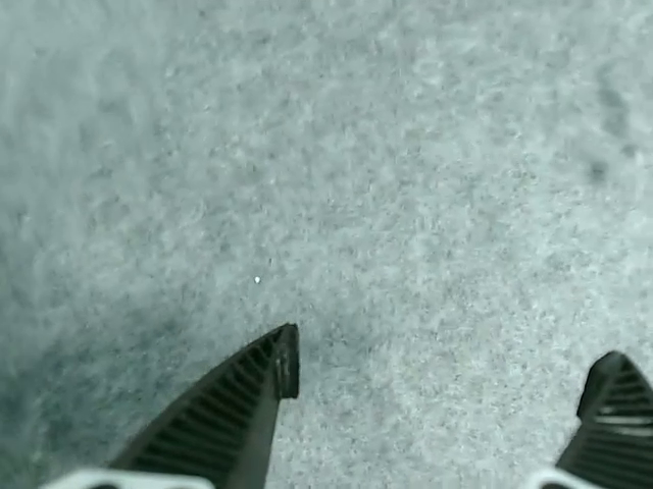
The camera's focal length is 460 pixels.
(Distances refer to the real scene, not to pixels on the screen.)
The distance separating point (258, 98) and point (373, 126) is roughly 2 inches.
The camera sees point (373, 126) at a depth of 7 inches.
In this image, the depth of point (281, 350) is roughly 4 inches.
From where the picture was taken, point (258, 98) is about 7 inches away.
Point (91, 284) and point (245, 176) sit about 3 inches from each other.
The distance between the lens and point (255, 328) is 7 inches.
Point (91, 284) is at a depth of 7 inches.
